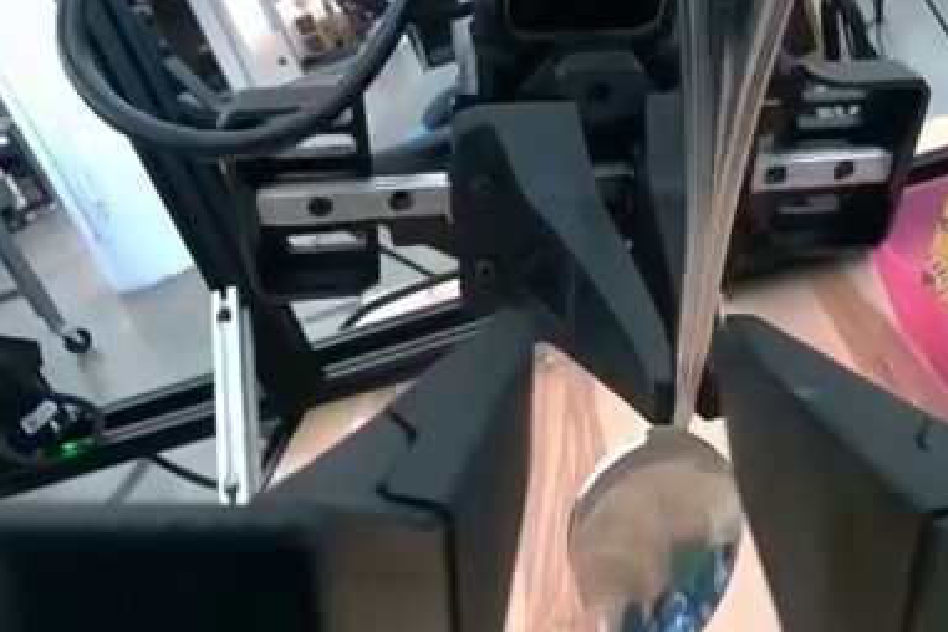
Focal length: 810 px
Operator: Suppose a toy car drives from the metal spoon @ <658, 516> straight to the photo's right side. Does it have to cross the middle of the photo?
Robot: no
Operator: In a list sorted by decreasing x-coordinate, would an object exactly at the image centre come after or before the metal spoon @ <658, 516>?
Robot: after
